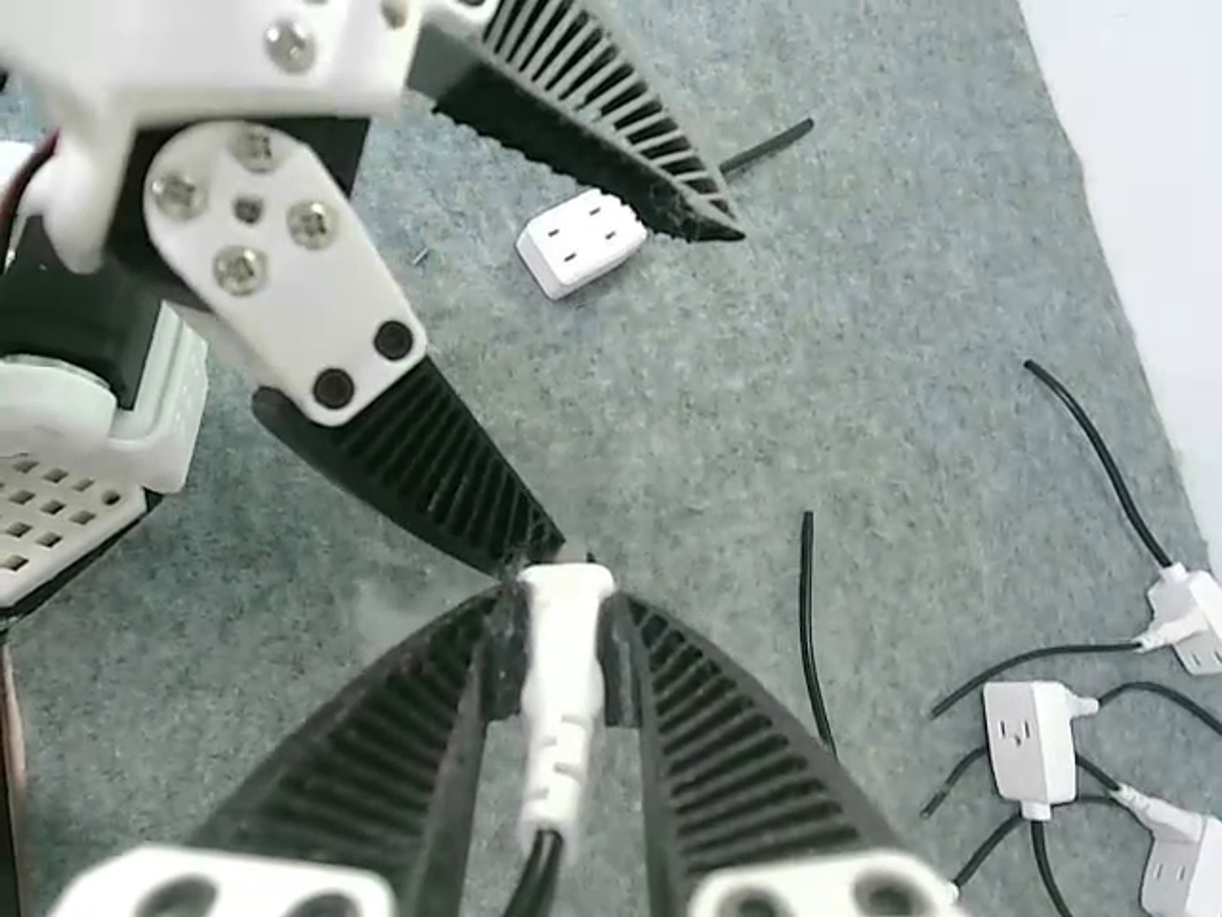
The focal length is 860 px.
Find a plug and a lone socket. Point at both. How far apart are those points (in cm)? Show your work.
Plug: pixel (558, 711), depth ~ 11.9 cm
Lone socket: pixel (577, 245), depth ~ 35.3 cm
Difference across the image ~ 12.3 cm
Depth difference = 35.3 - 11.9 = 23.4 cm
Straight-line distance = sqrt(difference across the image**2 + depth difference**2) = sqrt(12.3**2 + 23.4**2) = 26.4 cm
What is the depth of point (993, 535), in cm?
42.6
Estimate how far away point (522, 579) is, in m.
0.138
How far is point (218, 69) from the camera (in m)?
0.096
